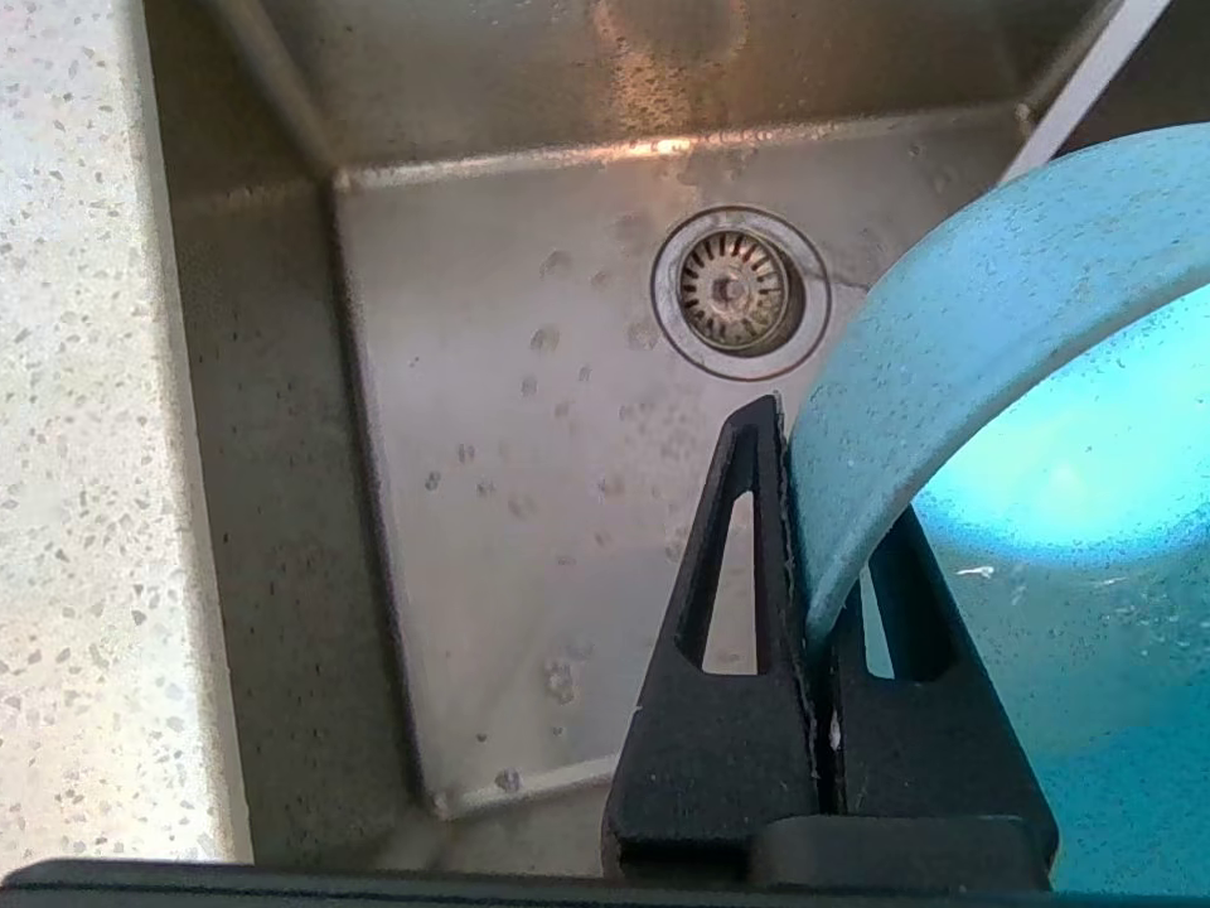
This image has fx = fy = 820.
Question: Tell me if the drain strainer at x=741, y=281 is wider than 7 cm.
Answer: Yes

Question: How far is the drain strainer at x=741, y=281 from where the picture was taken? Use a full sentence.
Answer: From the lens, the drain strainer at x=741, y=281 is about 53.7 cm away.

